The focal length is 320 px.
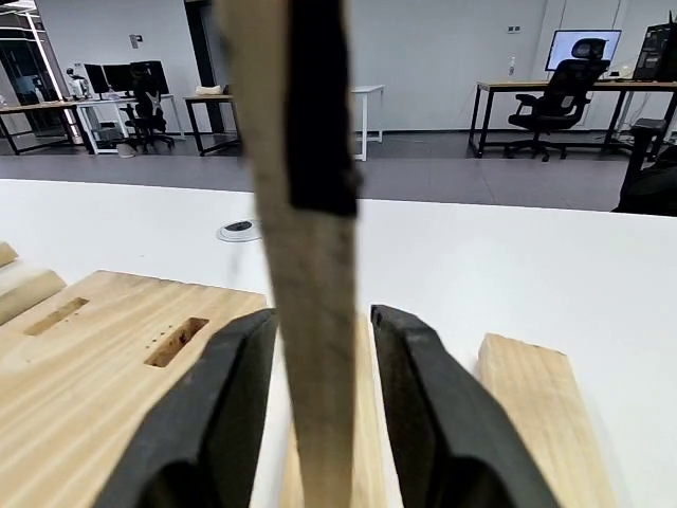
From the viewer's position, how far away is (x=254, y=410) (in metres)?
0.080

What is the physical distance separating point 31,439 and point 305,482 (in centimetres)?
11.1

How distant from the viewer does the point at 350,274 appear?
61mm

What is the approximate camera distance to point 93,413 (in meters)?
0.128

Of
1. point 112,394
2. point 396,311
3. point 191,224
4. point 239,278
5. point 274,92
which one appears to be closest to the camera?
point 274,92

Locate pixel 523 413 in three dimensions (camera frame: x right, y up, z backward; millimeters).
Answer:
(78, -55, -133)

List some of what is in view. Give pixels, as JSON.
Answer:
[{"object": "short crossbar", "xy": [316, 275]}]

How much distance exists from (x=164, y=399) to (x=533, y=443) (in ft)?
0.428

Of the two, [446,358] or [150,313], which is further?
[150,313]

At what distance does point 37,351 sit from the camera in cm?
16.0

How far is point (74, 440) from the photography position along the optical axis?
0.119m

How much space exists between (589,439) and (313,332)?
0.128 m

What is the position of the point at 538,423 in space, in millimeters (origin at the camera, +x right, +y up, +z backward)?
(82, -58, -129)

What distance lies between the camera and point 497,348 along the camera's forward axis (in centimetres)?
16.3

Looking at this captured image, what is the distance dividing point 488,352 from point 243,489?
134 mm

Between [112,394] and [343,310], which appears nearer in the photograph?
[343,310]

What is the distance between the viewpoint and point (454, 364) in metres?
0.067

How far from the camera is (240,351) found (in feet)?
0.238
